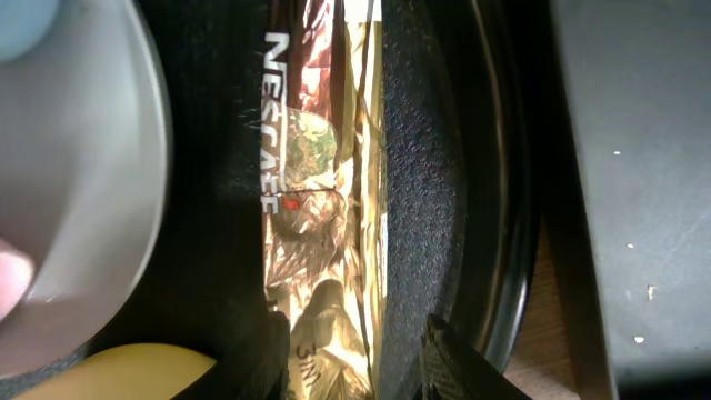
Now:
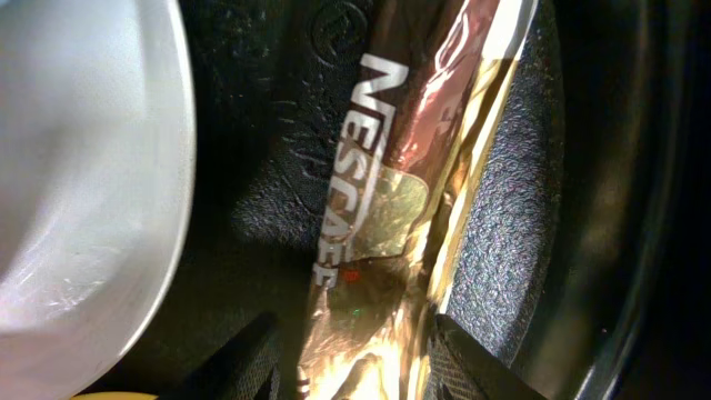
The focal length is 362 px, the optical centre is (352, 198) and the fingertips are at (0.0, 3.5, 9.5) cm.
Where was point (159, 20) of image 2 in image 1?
[138, 51]
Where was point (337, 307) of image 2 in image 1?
[284, 230]
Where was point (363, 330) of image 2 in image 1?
[315, 258]
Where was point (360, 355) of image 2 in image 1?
[318, 280]
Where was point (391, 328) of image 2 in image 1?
[341, 258]
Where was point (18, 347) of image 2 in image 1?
[56, 306]
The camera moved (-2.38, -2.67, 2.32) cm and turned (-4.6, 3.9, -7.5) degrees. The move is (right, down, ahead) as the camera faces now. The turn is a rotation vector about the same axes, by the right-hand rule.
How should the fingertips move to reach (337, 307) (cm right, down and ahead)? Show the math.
Same point in image 1: (284, 230)
Lens distortion: small
Corrected for the turn = (284, 230) rotated by (4.6, -3.9, 7.5) degrees = (257, 190)
Parallax in y = 190 - 307 = -117 px
Pixels from centre = 190 - 198 = -8 px
Depth = (focal length * move down - pixels from centre * move ahead) / parallax = (362 * (-2.67) - (-8) * 2.32) / (-117) = (-966.54 - (-18.56)) / (-117) = -947.98 / (-117) = 8.1 cm
Right of the camera = (x - centre x) * depth / focal length = (337 - 352) * 8.1 / 362 = -0.3 cm
Down from the camera = (y - centre y) * depth / focal length = (307 - 198) * 8.1 / 362 = 2.4 cm
Offset = (right, down, depth) - fingertips = (-0.3, 2.4, 8.1) - (0.0, 3.5, 9.5) = (-0.3, -1.1, -1.4) cm
Between the fingers? maybe
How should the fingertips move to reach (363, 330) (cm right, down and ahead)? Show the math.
Same point in image 1: (315, 258)
Lens distortion: small
Corrected for the turn = (315, 258) rotated by (4.6, -3.9, 7.5) degrees = (285, 222)
Parallax in y = 222 - 330 = -108 px
Pixels from centre = 222 - 198 = 24 px
Depth = (focal length * move down - pixels from centre * move ahead) / parallax = (362 * (-2.67) - 24 * 2.32) / (-108) = (-966.54 - 55.68) / (-108) = -1022.22 / (-108) = 9.5 cm
Right of the camera = (x - centre x) * depth / focal length = (363 - 352) * 9.5 / 362 = 0.3 cm
Down from the camera = (y - centre y) * depth / focal length = (330 - 198) * 9.5 / 362 = 3.5 cm
Offset = (right, down, depth) - fingertips = (0.3, 3.5, 9.5) - (0.0, 3.5, 9.5) = (0.3, 0.0, 0.0) cm
Between the fingers? yes
